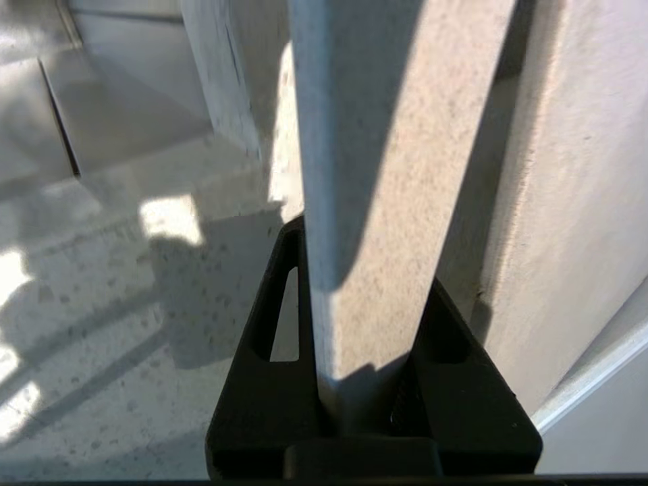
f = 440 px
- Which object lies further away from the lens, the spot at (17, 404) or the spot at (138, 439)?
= spot at (138, 439)
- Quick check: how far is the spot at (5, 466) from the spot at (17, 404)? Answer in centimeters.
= 2.6
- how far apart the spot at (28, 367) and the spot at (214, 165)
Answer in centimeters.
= 8.3
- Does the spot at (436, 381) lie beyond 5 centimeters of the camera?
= Yes
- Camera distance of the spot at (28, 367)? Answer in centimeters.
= 12.6
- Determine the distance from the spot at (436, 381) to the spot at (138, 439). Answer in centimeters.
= 12.7
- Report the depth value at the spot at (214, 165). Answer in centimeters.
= 13.2
